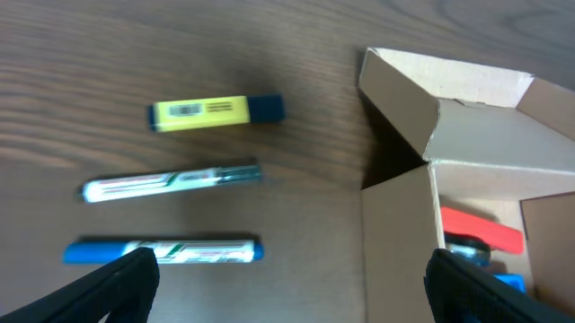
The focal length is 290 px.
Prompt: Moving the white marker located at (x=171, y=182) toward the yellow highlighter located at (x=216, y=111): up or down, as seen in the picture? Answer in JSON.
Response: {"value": "up"}

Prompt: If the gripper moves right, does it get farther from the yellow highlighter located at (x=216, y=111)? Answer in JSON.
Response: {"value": true}

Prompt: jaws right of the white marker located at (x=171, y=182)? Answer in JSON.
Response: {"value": true}

